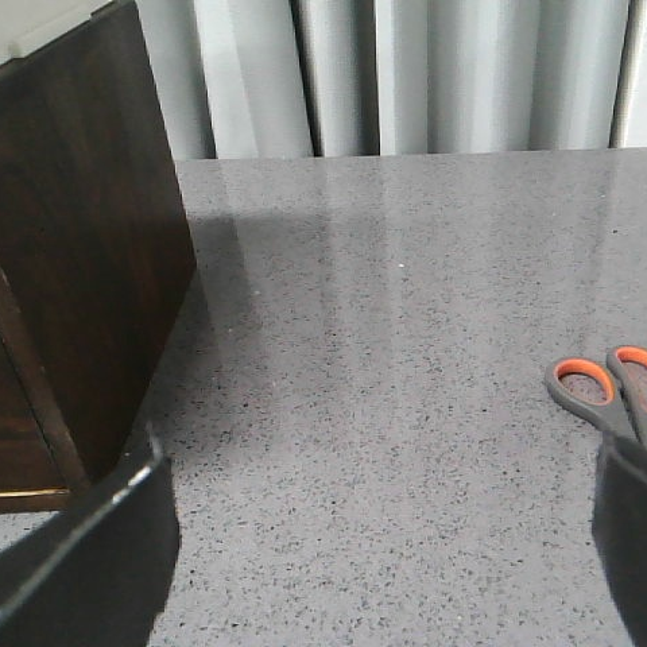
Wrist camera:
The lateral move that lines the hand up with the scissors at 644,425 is 14.6 cm right.
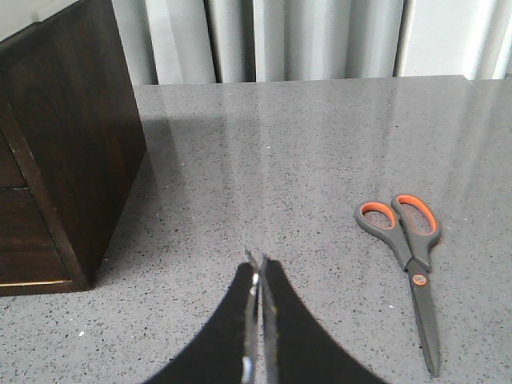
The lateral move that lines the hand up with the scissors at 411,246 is 14.3 cm right.
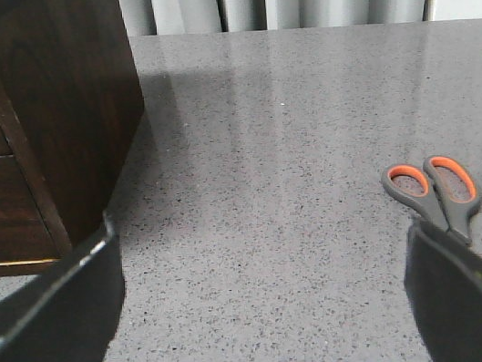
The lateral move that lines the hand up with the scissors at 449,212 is 15.2 cm right.
